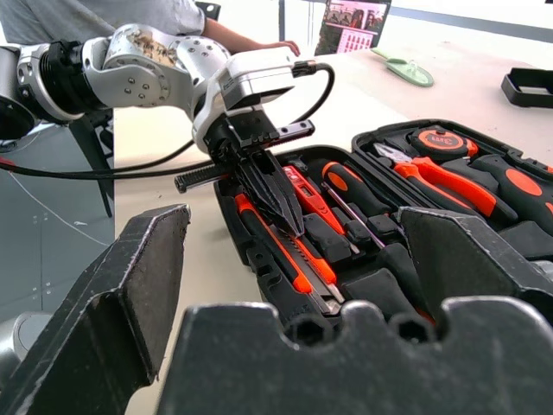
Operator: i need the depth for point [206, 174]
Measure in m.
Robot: That's 0.277 metres.
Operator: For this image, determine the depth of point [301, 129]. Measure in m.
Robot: The depth is 0.289 metres.
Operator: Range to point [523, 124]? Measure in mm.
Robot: Depth: 474 millimetres.
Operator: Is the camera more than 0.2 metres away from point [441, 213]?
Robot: no
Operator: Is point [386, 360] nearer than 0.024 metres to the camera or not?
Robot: no
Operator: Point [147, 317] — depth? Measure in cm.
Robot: About 6.6 centimetres from the camera.
